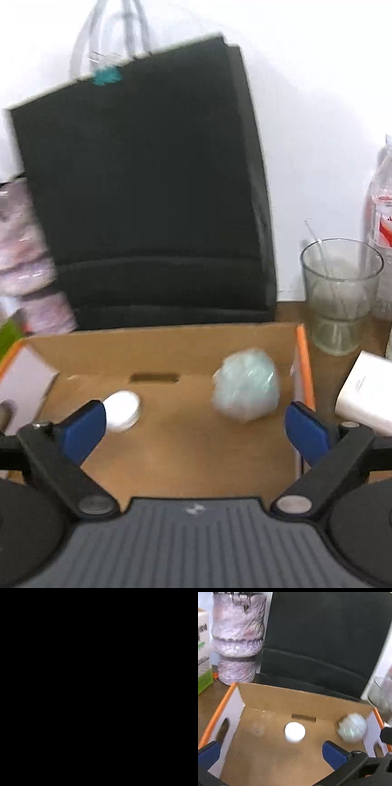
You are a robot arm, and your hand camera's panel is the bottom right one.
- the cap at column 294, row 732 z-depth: 0.322 m.
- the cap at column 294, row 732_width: 0.044 m.
